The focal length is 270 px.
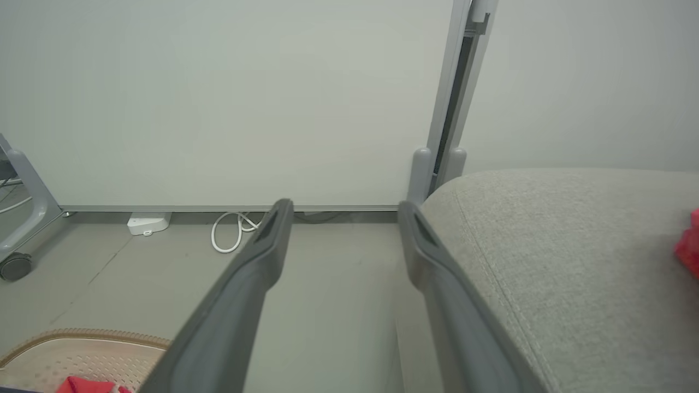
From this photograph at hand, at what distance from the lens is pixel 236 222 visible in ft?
2.469

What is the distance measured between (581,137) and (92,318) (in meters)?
1.113

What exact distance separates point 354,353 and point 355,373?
32 mm

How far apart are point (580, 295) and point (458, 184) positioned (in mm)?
172

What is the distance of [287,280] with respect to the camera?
23.51 inches

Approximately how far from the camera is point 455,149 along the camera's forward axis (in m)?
0.603

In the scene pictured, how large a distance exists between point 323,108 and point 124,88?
39.6 cm

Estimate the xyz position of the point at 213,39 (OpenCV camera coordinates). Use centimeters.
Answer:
(-23.9, -27.8, 47.1)

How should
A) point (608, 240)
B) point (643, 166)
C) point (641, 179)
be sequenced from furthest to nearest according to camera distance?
point (643, 166) → point (641, 179) → point (608, 240)

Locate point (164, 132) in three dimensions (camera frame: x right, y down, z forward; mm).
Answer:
(-395, -133, 571)

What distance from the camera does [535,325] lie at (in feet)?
0.538

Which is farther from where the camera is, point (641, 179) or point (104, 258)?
point (104, 258)

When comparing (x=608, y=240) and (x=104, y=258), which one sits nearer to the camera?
(x=608, y=240)

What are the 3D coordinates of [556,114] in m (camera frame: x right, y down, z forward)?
(0.448, -0.171, 0.556)

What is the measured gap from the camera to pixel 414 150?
1.992 ft

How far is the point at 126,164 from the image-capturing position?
613 mm

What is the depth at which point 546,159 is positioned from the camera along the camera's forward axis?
620mm

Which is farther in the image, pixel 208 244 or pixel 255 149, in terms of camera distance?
pixel 208 244

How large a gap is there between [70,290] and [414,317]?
73.8 centimetres

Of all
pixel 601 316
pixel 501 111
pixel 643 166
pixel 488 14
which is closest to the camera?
pixel 601 316

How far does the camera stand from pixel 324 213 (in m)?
0.787

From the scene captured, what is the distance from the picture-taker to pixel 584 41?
474 millimetres

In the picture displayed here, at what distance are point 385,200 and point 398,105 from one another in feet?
0.795
